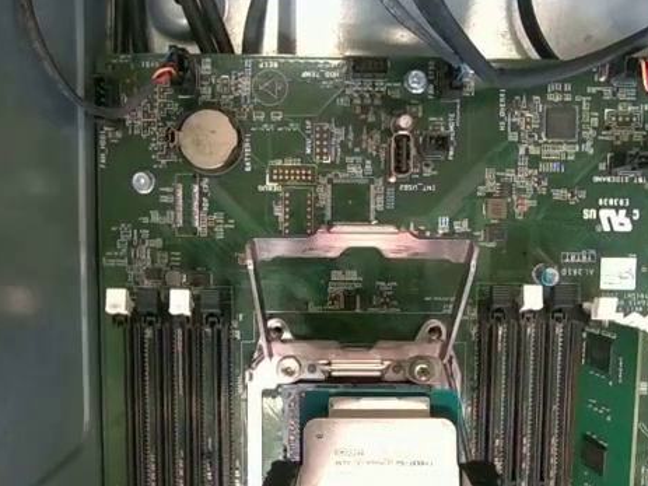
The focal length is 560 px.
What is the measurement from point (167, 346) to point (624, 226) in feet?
0.551

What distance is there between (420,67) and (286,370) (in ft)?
0.378

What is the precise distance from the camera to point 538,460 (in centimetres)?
19.2

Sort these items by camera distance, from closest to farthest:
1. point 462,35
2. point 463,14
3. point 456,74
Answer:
1. point 462,35
2. point 456,74
3. point 463,14

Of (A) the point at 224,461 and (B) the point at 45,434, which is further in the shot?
(A) the point at 224,461

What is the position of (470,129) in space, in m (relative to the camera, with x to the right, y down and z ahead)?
(0.052, -0.040, 0.195)

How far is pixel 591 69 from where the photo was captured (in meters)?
0.194

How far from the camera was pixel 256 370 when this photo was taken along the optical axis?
19.5 cm

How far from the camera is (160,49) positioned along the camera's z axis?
0.701 ft

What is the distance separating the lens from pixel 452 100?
194 mm

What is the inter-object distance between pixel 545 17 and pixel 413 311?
0.120 meters

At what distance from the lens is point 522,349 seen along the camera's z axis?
0.629 ft

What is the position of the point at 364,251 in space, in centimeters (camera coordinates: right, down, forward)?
(1.5, 0.3, 19.6)

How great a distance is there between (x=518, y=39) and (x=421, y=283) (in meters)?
0.098

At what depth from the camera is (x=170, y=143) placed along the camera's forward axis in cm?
19.1

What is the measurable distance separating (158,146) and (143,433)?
101mm

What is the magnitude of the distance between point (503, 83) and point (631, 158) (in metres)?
0.052

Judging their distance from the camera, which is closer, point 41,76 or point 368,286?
point 41,76

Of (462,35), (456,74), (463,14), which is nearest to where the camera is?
(462,35)

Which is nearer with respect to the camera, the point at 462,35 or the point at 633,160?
the point at 462,35

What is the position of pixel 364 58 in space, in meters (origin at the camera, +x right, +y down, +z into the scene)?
(0.014, -0.063, 0.194)

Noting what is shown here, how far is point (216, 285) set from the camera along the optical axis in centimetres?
19.7

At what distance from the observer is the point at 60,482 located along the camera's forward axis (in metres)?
0.174
